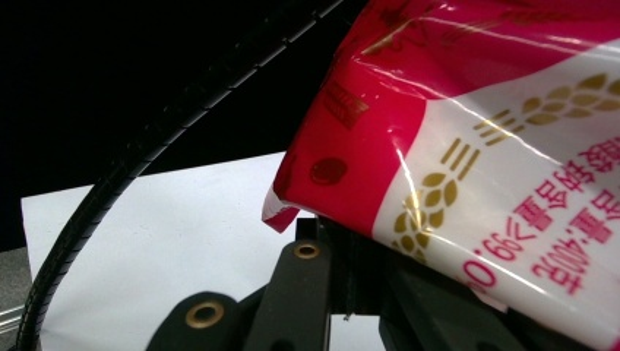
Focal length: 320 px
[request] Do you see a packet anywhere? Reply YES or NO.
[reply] YES
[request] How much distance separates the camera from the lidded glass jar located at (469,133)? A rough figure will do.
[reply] I can't answer that: there isn't a lidded glass jar in the photo.
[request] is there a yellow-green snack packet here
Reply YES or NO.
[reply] NO
